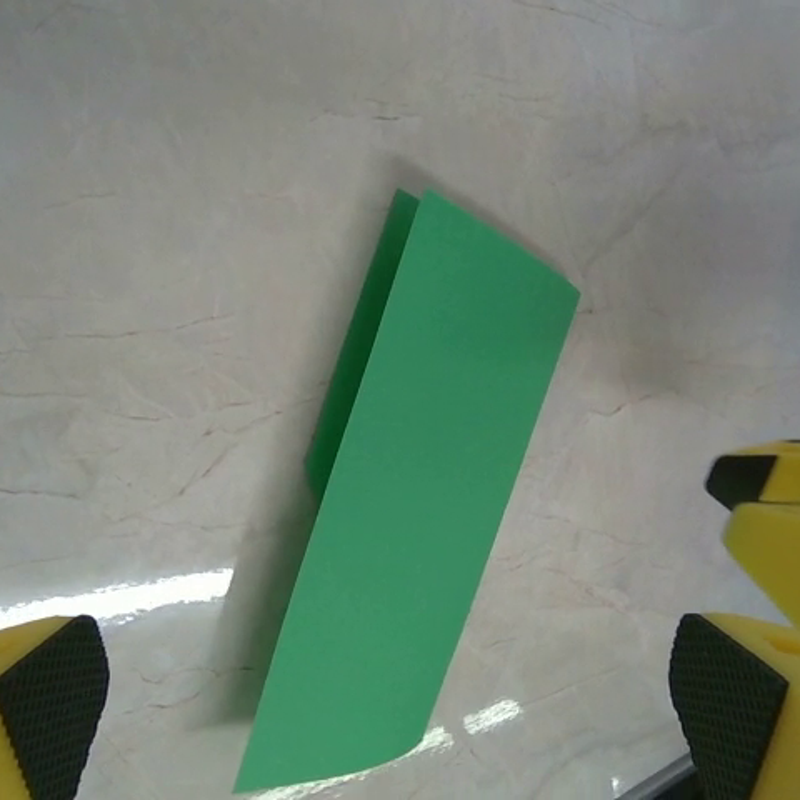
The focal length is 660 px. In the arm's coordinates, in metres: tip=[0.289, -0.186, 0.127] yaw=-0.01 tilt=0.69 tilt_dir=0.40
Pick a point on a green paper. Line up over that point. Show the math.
Green paper: at (477, 315)
Spot straight below the gripper: (140, 469)
Error right in the picture ≈ 0.117 m
Error up in the picture ≈ 0.037 m
Picture right, in the arm's axes = (cos(yaw), sin(yaw)) = (cos(-0.01), sin(-0.01)) = (1.000, -0.010)
Picture up, in the arm's axes = (-sin(yaw), cos(yaw)) = (0.010, 1.000)
Move = error right * picture right + error up * picture up = 0.117 * (1.000, -0.010) + 0.037 * (0.010, 1.000) = (0.117, 0.036) m
New position = tip + move = (0.289, -0.186) + (0.117, 0.036) = (0.406, -0.150) m
Length of the move = sqrt(0.117^2 + 0.036^2) = 0.122 m
Lined up to begin with (within 0.02 m)? 0.122 >= 0.02, so no
